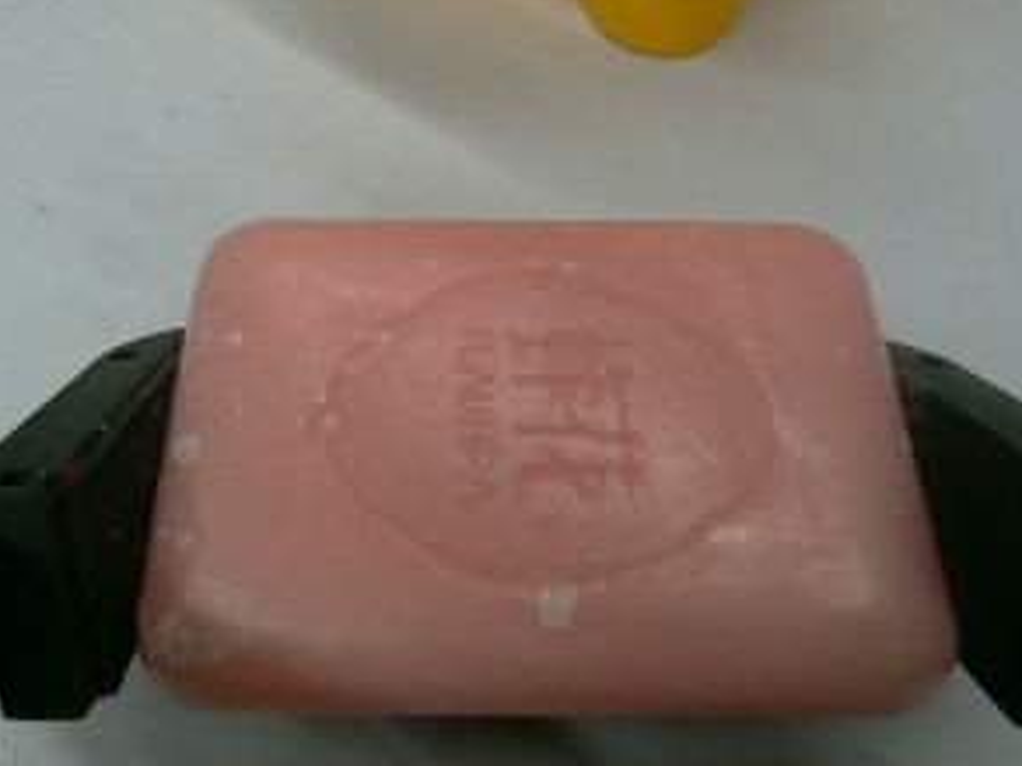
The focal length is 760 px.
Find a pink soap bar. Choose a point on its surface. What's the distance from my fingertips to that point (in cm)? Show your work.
Where the fingertips would meet: at (509, 404), depth ≈ 11.2 cm
Pink soap bar: at (540, 487), depth ≈ 7.0 cm
Forward = object depth - fingertip depth = 7.0 - 11.2 = -4.2 cm
Right of the fingertips ≈ -0.1 cm
Down from the fingertips ≈ 0.5 cm
Distance = √(forward² + right² + down²) = √((-4.2)² + (-0.1)² + 0.5²) = 4.2 cm
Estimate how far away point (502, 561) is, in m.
0.067
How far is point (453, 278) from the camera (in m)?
0.081
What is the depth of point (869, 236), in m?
0.119
